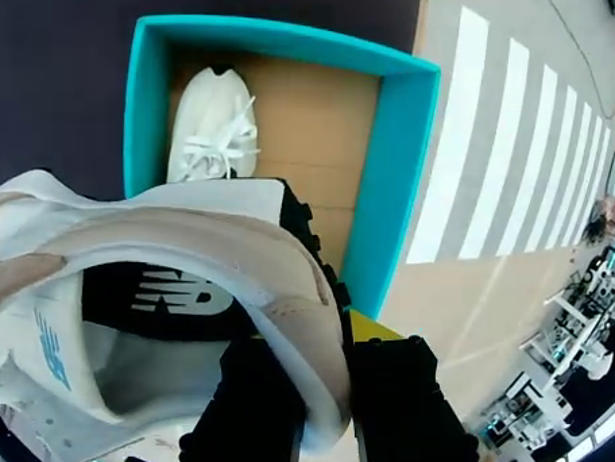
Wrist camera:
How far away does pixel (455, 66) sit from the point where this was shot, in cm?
110.9
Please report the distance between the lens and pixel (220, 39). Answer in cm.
24.3
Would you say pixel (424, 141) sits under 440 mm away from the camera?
Yes
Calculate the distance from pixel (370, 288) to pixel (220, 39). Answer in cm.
36.3
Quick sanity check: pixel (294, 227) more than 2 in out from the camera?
Yes
